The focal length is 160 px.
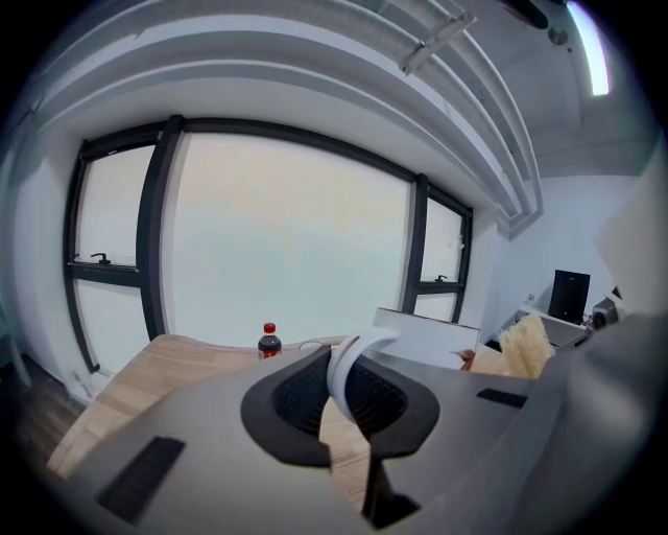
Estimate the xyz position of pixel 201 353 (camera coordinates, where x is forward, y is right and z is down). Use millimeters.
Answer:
(386, -426, 271)

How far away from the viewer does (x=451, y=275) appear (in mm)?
1388

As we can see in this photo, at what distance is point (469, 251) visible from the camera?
1354 millimetres

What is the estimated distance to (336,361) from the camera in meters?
0.09

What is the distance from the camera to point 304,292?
91.5cm

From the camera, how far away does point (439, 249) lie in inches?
50.65

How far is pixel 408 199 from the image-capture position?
114.6 cm

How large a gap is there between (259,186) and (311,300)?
719 mm

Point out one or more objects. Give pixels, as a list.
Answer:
- scrubber (525, 345)

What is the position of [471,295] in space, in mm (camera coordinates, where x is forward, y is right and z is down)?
(1298, 1382, 257)

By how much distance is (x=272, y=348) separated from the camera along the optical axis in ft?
1.17

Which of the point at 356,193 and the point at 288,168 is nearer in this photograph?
the point at 288,168

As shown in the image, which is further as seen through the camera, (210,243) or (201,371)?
(210,243)

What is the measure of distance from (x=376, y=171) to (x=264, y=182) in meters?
0.76

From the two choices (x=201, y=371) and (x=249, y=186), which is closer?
(x=201, y=371)

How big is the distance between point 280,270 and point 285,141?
77.3 centimetres

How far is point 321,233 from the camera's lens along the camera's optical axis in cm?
92.1

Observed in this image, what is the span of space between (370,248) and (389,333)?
997 mm
